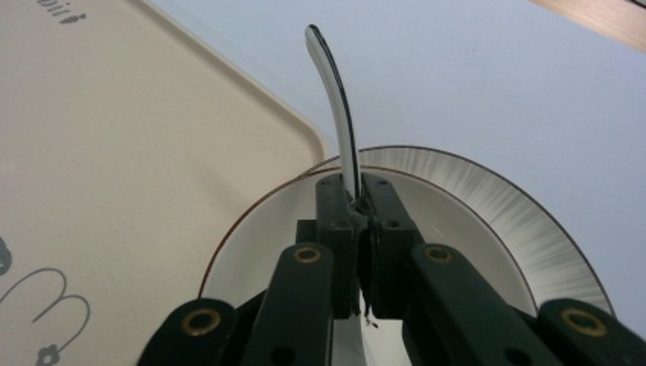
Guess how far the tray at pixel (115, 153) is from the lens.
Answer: 21.5 centimeters
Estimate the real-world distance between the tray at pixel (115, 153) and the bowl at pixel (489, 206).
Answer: 23.3 centimeters
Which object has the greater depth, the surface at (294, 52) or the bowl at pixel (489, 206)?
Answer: the surface at (294, 52)
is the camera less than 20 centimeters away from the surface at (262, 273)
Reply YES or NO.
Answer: YES
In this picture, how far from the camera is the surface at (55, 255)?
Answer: 18.6 centimeters
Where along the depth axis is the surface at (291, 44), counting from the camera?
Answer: 26.5 centimeters
